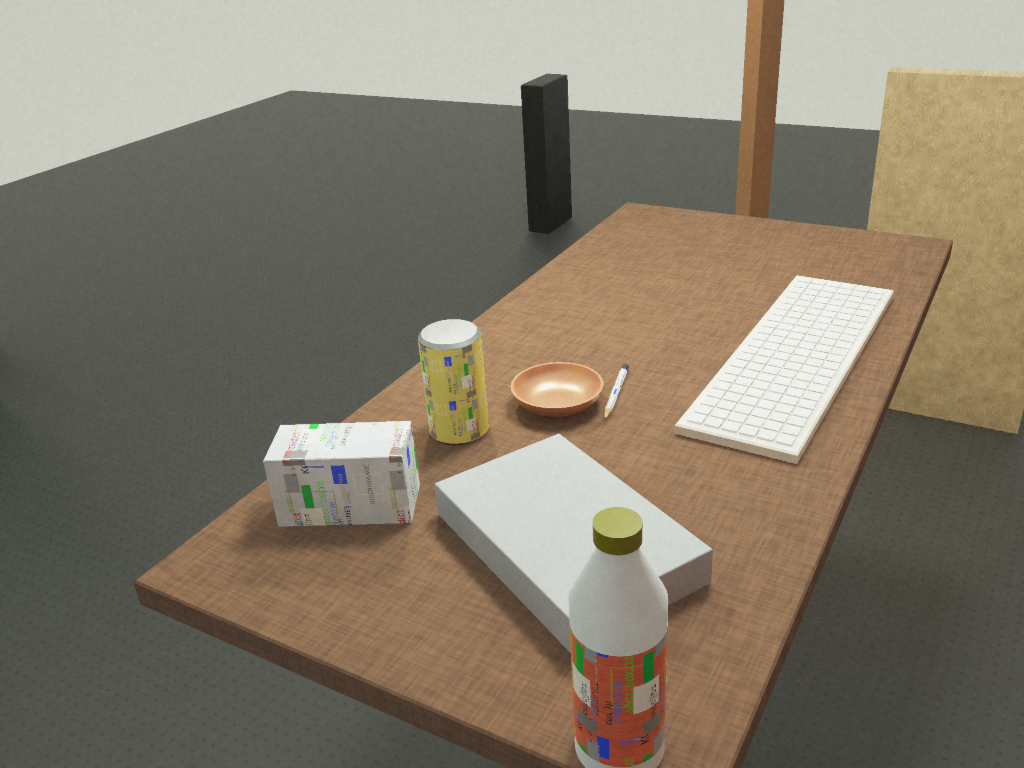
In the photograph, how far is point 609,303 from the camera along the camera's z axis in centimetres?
128.9

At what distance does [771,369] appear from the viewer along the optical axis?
3.498 feet

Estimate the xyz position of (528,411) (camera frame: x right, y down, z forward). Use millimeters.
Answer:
(19, 31, 1052)

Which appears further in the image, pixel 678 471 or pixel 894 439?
pixel 894 439

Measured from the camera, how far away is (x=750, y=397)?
1.01 m

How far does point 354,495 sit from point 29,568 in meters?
1.59

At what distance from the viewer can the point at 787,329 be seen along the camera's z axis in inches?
45.29

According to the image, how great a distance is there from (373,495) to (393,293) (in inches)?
99.28

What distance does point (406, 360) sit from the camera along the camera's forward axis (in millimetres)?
2879

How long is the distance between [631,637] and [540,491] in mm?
302

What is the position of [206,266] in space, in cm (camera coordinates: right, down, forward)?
(-121.0, -46.5, 368.8)

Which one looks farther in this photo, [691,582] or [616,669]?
[691,582]

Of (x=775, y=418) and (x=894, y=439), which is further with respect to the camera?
(x=894, y=439)

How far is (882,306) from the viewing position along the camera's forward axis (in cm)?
119.7

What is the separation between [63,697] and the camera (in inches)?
69.46

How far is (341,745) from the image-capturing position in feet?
5.34

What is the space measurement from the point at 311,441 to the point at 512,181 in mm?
3676
